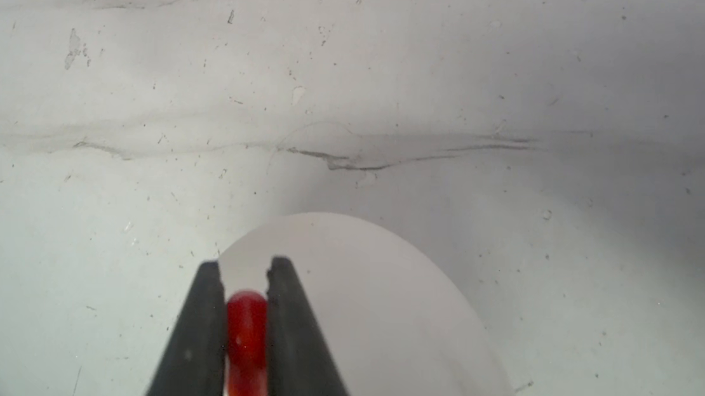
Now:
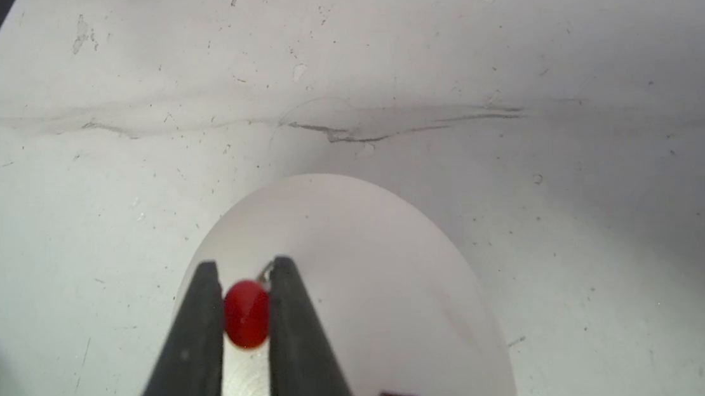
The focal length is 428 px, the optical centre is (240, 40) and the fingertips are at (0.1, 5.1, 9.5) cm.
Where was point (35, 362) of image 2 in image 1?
[24, 391]
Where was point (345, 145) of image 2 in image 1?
[345, 173]
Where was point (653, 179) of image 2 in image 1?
[668, 219]
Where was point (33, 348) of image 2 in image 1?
[22, 376]
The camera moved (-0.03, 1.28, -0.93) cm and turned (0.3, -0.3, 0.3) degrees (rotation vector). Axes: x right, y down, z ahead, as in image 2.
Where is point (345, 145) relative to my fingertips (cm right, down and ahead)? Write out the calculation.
In image 1: (345, 173)
Lens distortion: small
Corrected for the turn = (345, 173) rotated by (-0.3, 0.3, -0.3) degrees = (348, 175)
Disparity in y = 175 - 145 = 30 px
Pixels from centre = 175 - 40 = 135 px
Depth = (focal length · move down - pixels from centre · move ahead) / disparity = (428 · 1.28 - 135 · (-0.93)) / 30 = (547.84 - (-125.55)) / 30 = 673.39 / 30 = 22.4 cm
Right of the camera ≈ 5.5 cm
Down from the camera ≈ 5.2 cm
Offset = (right, down, depth) - fingertips = (5.5, 5.2, 22.4) - (0.1, 5.1, 9.5) = (5.4, 0.1, 12.9) cm
Would closing now pinch that exact spot? no
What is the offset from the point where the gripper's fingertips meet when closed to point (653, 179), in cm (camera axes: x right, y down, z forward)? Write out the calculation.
In image 1: (668, 219)
Lens distortion: small
Corrected for the turn = (668, 219) rotated by (-0.3, 0.3, -0.3) degrees = (674, 220)
Disparity in y = 220 - 179 = 41 px
Pixels from centre = 220 - 40 = 180 px
Depth = (focal length · move down - pixels from centre · move ahead) / disparity = (428 · 1.28 - 180 · (-0.93)) / 41 = (547.84 - (-167.4)) / 41 = 715.24 / 41 = 17.4 cm
Right of the camera ≈ 16.9 cm
Down from the camera ≈ 5.3 cm
Offset = (right, down, depth) - fingertips = (16.9, 5.3, 17.4) - (0.1, 5.1, 9.5) = (16.8, 0.2, 7.9) cm
Would closing now pinch that exact spot? no
